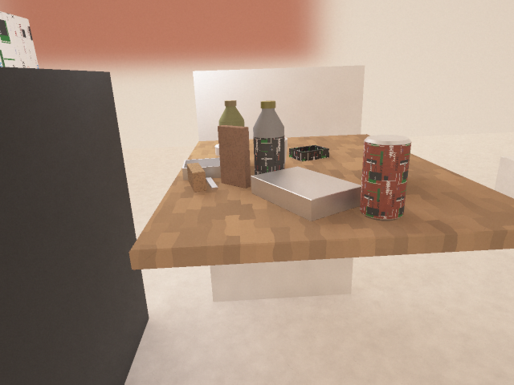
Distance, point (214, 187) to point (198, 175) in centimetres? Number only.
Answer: 4
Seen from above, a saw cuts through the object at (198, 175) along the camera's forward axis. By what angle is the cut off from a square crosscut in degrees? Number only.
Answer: 72
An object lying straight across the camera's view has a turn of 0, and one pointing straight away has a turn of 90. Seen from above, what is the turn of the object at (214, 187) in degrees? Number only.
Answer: 72
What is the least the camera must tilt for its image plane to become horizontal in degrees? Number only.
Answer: 72
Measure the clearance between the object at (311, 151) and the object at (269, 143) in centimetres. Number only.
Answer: 17
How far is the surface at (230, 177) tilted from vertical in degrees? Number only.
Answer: 0
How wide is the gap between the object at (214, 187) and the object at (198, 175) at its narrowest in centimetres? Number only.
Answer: 1
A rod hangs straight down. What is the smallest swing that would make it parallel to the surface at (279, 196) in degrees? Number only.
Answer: 0
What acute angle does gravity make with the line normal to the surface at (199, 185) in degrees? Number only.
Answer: 90
